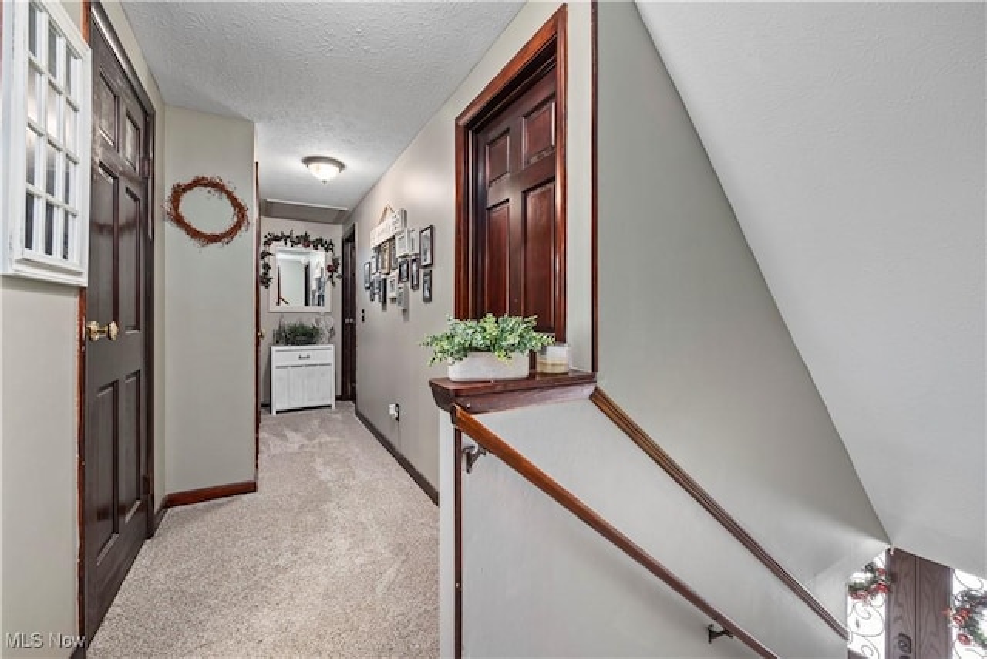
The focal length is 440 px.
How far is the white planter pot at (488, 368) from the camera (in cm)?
133.3
